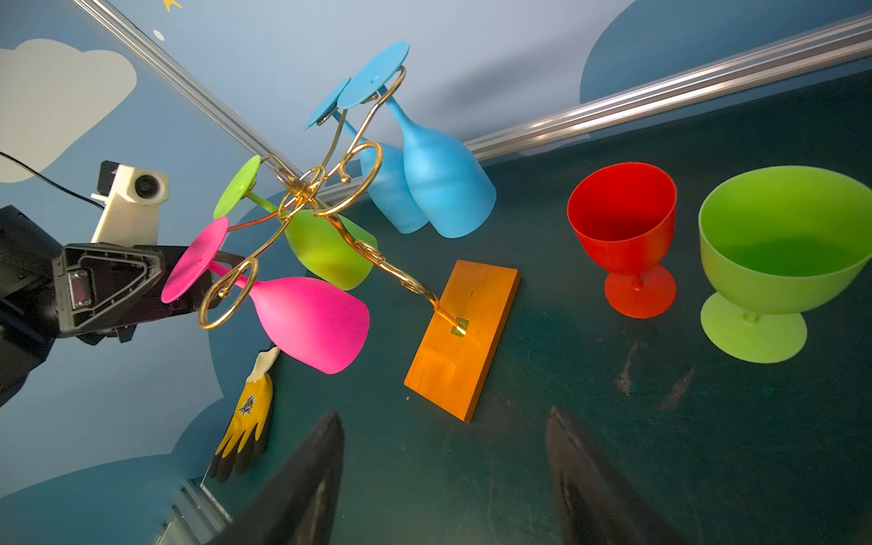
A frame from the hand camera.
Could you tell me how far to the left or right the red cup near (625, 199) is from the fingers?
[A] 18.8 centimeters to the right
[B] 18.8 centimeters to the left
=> [A]
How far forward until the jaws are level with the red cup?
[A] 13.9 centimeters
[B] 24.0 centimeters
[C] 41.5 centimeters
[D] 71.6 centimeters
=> [B]
